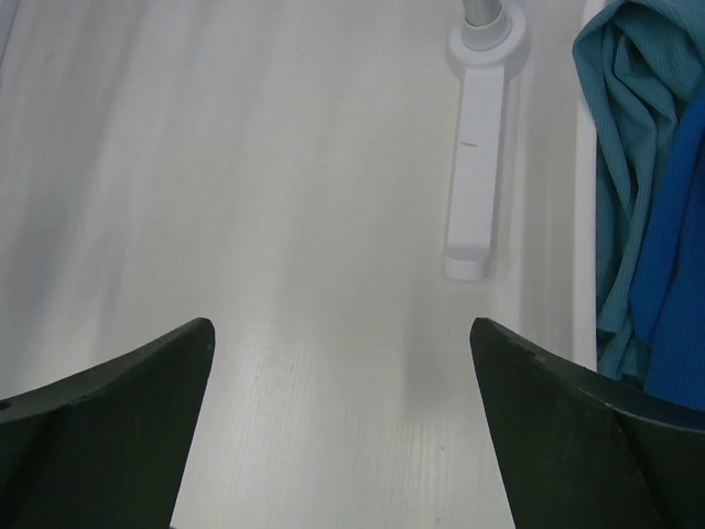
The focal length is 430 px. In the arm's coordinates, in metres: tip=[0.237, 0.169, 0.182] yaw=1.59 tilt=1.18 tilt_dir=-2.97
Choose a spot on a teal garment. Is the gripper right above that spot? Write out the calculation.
Teal garment: at (619, 132)
Going straight down, the gripper lands at: (428, 361)
Gap right in the picture ≈ 0.117 m
Gap up in the picture ≈ 0.105 m
Picture right, in the arm's axes = (cos(yaw), sin(yaw)) = (cos(1.59), sin(1.59)) = (-0.019, 1.000)
Picture up, in the arm's axes = (-sin(yaw), cos(yaw)) = (-1.000, -0.019)
Move = gap right · picture right + gap up · picture up = 0.117 · (-0.019, 1.000) + 0.105 · (-1.000, -0.019) = (-0.107, 0.115) m
New position = tip + move = (0.237, 0.169) + (-0.107, 0.115) = (0.130, 0.284) m
Length of the move = √((-0.107)² + 0.115²) = 0.157 m
Lined up (within 0.02 m)? 0.157 ≥ 0.02, so no
